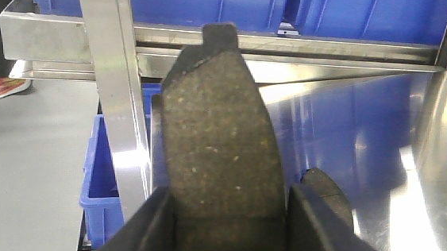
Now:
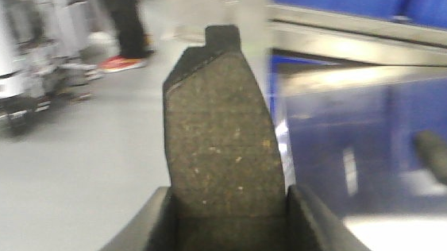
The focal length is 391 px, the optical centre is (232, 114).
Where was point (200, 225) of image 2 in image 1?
moved
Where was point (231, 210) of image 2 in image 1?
moved
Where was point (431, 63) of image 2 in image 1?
[318, 77]
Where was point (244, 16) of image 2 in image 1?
[103, 44]
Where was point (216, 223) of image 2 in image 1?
moved
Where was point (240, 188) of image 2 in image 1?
moved
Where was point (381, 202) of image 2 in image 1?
out of view
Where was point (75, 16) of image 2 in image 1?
out of view
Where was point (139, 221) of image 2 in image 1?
on the gripper
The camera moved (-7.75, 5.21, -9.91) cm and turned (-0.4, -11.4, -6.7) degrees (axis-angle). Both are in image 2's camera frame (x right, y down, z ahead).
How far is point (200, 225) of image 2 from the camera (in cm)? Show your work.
In image 1: it moved, so can't triangulate
Depth ≈ 10.9 cm
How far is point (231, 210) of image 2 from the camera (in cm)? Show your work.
In image 1: it moved, so can't triangulate
Depth ≈ 10.9 cm
